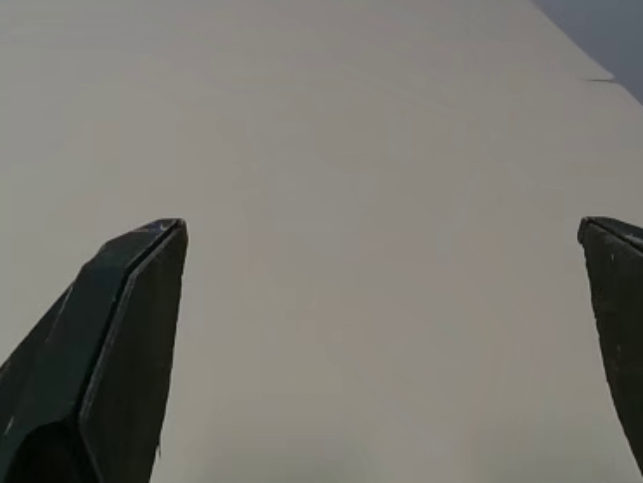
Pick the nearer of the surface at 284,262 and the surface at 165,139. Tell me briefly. The surface at 284,262, by the look of it.
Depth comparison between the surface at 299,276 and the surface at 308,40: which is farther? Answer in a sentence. That would be the surface at 308,40.
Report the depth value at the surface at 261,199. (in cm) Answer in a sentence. The depth is 29.6 centimeters.
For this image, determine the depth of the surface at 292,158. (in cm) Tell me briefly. Approximately 32.7 centimeters.
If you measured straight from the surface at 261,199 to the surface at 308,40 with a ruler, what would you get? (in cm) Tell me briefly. Straight line: 19.5 centimeters.
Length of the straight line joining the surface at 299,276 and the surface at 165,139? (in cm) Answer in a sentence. I'd say 11.5 centimeters.
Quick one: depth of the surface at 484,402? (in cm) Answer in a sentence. I'd estimate 22.1 centimeters.
